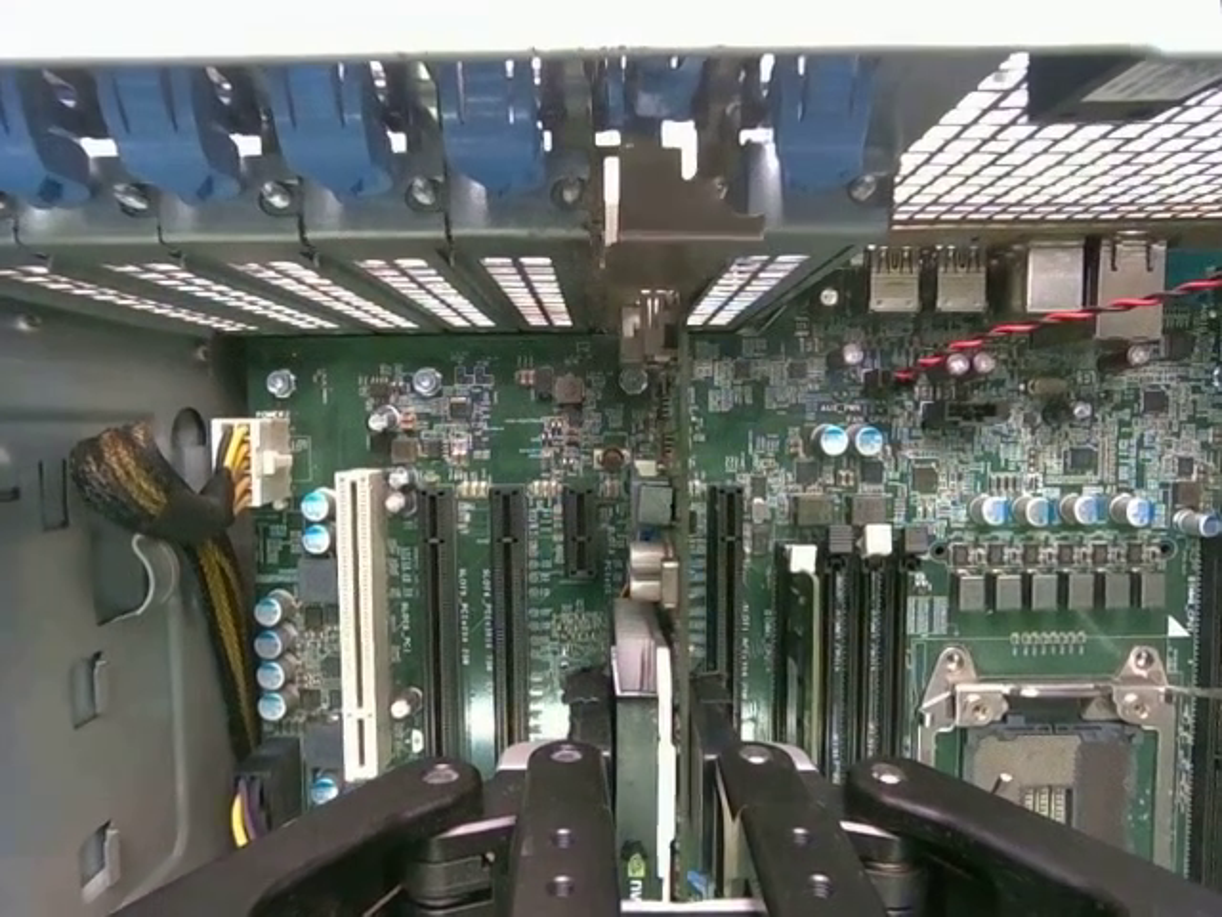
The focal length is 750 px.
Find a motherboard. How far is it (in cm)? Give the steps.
Location: (940, 562)
Opposite edges: (256, 608), (1200, 560)
Size in pixels = √((1200 - 256)² + (608 - 560)²) = 945 px
True size ≈ 27.1 cm
Depth = focal length × true size / size in pixels = 750 × 27.1 / 945 = 21.5 cm
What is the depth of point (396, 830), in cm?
8.8
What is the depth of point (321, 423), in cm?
21.3
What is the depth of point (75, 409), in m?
0.15
